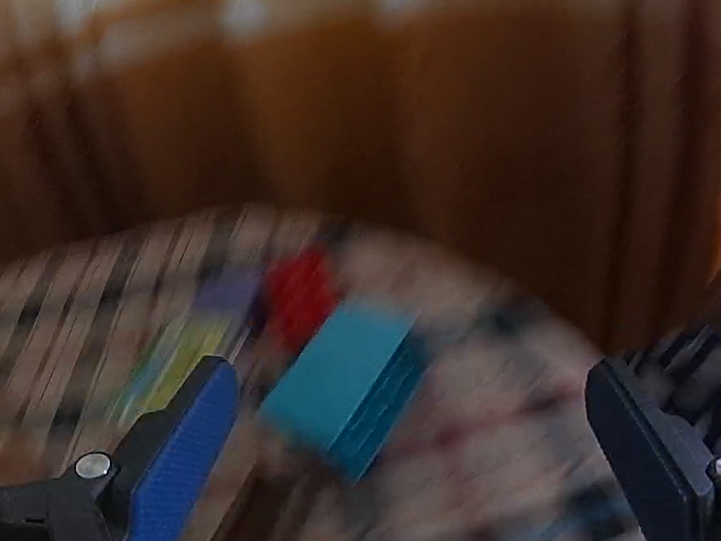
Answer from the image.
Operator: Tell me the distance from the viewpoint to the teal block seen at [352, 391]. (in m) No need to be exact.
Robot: 0.19 m
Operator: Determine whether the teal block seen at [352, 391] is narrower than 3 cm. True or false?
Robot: False
